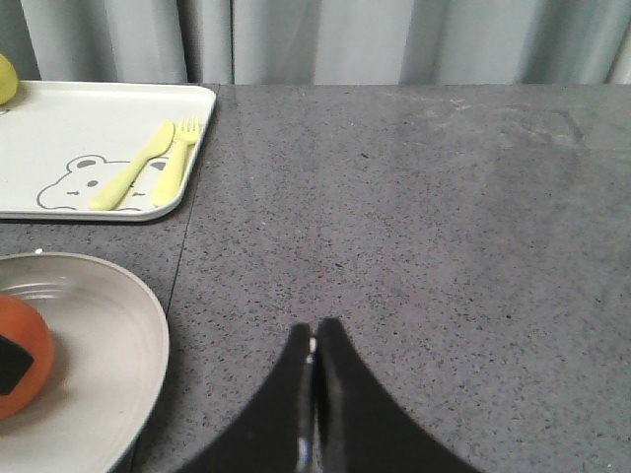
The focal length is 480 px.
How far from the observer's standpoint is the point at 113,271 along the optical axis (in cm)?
33.0

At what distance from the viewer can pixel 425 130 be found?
563 mm

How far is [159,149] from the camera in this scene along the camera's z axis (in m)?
0.494

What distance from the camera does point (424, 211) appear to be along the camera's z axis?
439 millimetres

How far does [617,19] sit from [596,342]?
50.9cm

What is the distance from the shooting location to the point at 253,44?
63.1 cm

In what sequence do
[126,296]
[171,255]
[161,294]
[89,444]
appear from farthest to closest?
[171,255]
[161,294]
[126,296]
[89,444]

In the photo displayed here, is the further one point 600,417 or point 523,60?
point 523,60

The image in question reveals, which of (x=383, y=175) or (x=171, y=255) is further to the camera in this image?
(x=383, y=175)

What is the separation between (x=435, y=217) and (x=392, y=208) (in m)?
0.038

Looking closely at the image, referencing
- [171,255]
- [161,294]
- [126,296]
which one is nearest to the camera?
[126,296]

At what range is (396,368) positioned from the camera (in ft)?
1.004

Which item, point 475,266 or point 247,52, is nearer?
point 475,266

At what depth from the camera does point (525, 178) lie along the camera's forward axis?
486 millimetres

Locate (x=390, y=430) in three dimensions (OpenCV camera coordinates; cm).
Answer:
(1.1, 2.9, 7.0)

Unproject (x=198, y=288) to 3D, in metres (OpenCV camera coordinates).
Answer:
(-0.083, 0.046, 0.355)

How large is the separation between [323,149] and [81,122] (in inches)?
10.69

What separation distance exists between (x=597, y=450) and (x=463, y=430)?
0.072 metres

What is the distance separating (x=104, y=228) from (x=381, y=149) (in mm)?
288

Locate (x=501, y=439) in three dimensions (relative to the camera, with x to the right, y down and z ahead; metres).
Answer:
(0.104, 0.119, 0.271)

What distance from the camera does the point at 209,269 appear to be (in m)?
0.371

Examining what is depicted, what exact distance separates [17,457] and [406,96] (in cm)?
55.8

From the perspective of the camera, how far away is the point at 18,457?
256 millimetres
